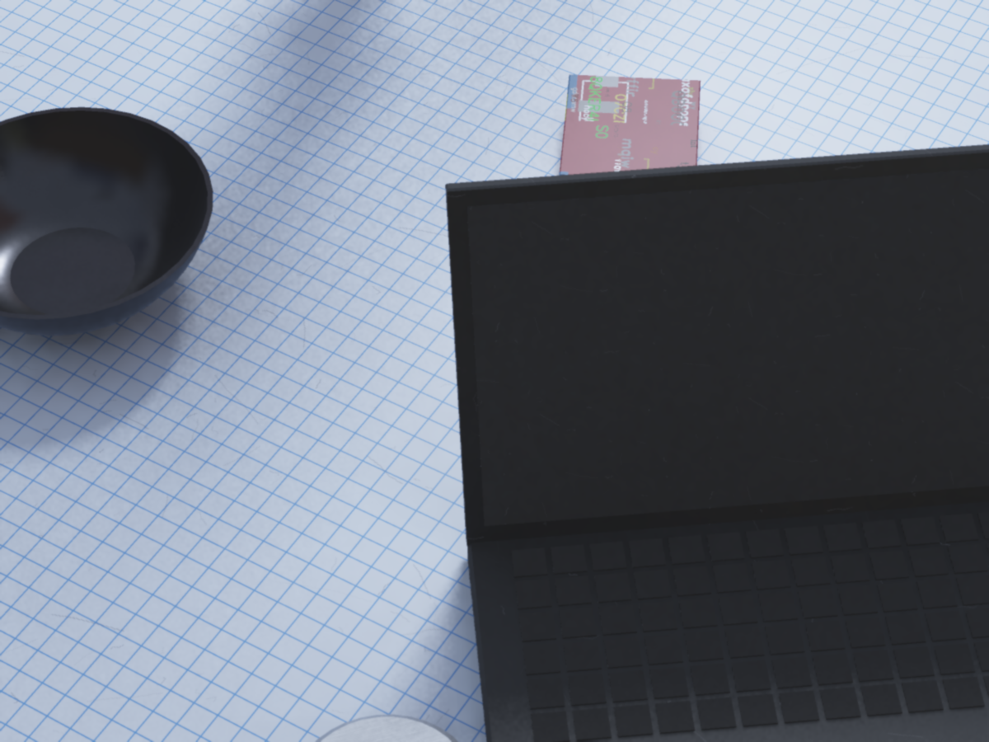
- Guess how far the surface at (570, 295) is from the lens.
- approximately 110.8 cm
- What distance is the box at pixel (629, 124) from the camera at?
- approximately 134.7 cm
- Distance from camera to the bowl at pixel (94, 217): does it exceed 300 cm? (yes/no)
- no
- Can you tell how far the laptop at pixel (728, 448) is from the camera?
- approximately 115.3 cm
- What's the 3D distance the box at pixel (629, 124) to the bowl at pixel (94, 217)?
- approximately 30.2 cm
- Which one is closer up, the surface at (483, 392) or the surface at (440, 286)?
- the surface at (483, 392)
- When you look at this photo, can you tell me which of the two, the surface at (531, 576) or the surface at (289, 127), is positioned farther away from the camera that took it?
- the surface at (289, 127)
